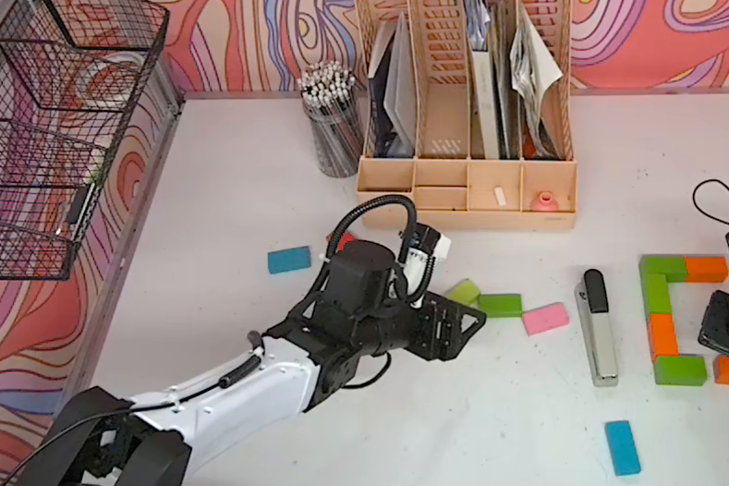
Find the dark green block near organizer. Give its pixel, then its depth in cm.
(668, 370), 90.2 cm
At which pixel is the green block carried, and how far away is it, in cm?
(660, 292), 96.5 cm
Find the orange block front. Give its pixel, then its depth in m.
(663, 342), 0.907 m
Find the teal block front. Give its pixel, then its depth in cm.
(621, 441), 84.2 cm
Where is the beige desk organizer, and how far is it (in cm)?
(472, 65), 87.2 cm
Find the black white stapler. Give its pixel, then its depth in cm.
(601, 333), 90.3 cm
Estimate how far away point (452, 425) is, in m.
0.869
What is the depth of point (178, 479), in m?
0.438
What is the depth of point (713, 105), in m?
1.238
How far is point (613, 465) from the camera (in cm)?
82.4
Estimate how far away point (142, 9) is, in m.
0.856
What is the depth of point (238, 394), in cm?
53.9
